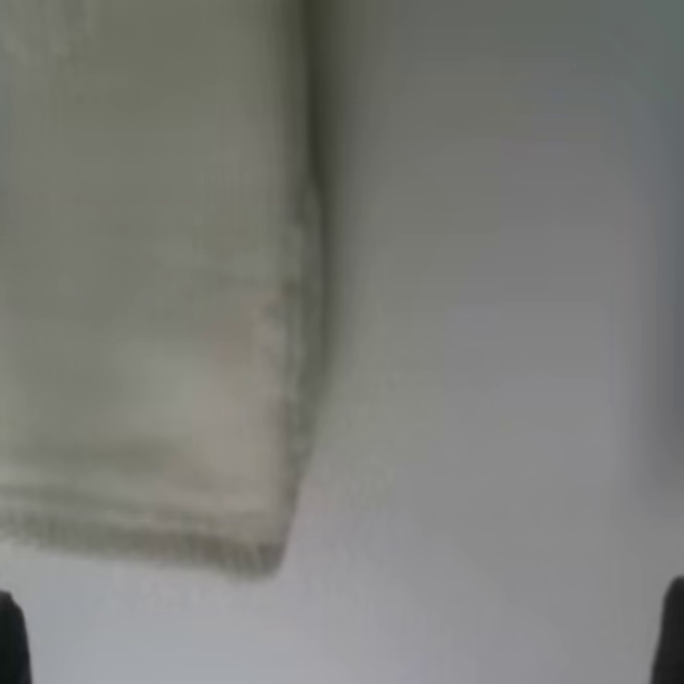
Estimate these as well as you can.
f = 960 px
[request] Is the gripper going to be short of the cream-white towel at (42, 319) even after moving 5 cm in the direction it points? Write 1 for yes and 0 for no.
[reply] 0
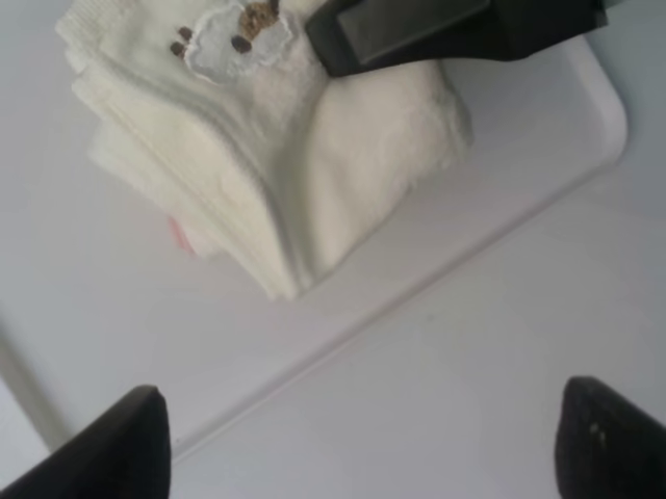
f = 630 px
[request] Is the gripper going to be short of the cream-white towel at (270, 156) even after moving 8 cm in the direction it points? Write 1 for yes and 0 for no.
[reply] 1
